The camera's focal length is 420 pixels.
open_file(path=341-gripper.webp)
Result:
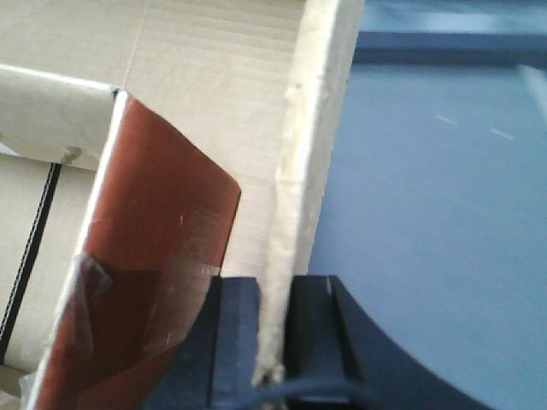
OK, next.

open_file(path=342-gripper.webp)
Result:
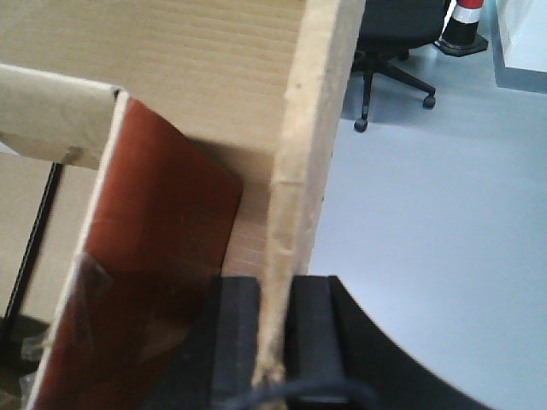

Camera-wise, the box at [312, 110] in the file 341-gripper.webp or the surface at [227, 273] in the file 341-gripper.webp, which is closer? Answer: The box at [312, 110] in the file 341-gripper.webp.
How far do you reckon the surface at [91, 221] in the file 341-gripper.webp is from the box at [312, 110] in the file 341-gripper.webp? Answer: Around 2.5 inches.
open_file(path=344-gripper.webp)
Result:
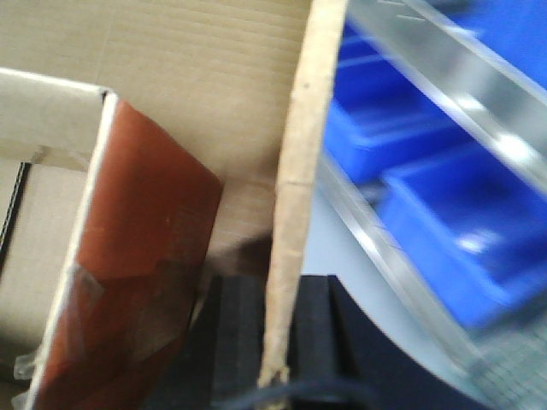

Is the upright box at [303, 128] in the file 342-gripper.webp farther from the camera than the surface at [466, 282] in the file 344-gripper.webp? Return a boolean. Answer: False
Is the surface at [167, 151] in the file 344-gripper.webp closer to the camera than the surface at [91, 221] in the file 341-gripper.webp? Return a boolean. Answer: False
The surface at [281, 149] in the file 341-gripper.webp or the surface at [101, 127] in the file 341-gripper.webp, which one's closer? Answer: The surface at [281, 149] in the file 341-gripper.webp.
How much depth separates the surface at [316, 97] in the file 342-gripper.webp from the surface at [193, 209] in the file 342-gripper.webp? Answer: Around 4.6 inches.
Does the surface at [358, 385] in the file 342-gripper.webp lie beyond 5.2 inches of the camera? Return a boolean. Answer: False
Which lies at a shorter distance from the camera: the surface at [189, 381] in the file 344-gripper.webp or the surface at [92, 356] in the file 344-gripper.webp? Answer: The surface at [189, 381] in the file 344-gripper.webp.
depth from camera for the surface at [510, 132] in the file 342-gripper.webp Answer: Around 49.3 inches.
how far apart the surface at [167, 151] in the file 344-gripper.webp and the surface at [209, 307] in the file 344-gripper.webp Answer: Around 3.2 inches.
